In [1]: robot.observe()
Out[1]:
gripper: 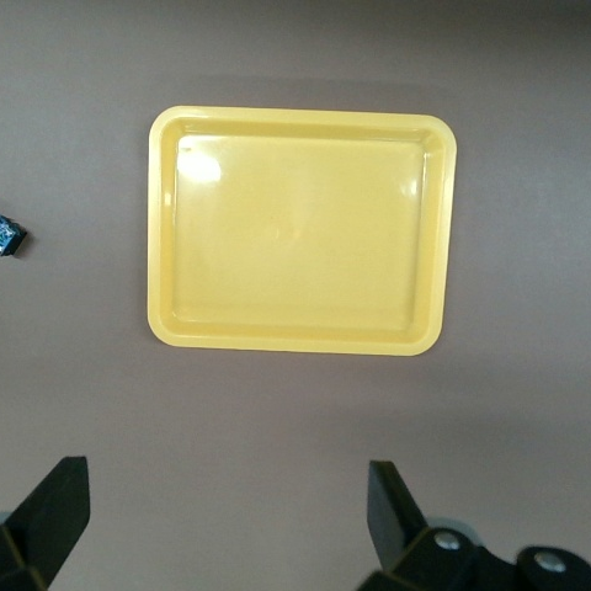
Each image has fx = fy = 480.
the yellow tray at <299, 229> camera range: 55.6 centimeters
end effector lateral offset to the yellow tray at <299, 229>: 5.6 centimeters to the right
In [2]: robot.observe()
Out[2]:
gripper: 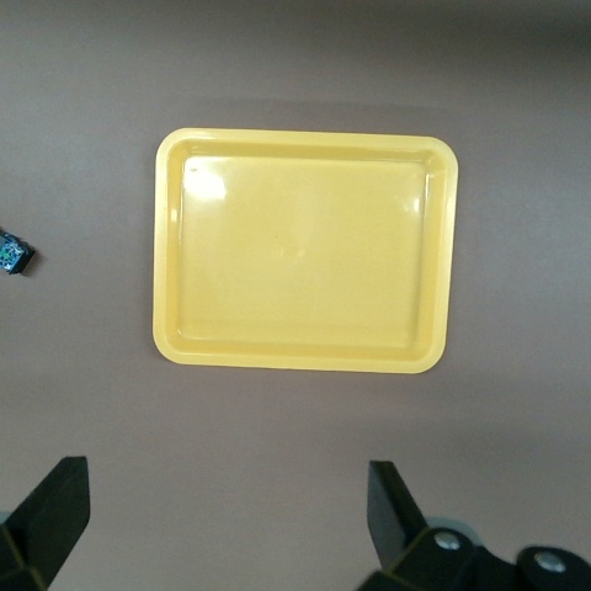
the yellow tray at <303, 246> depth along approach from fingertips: 41.0 centimeters
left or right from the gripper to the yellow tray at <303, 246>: right
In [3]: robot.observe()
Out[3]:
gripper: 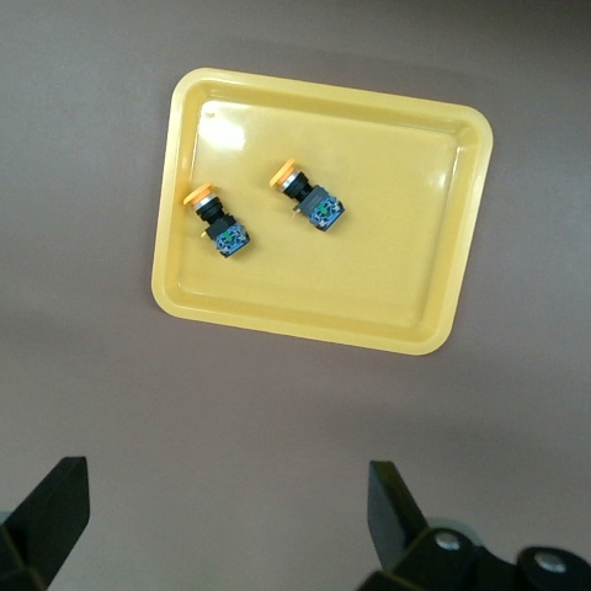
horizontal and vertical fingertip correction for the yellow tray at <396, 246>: 16.4 centimeters to the right and 7.3 centimeters up
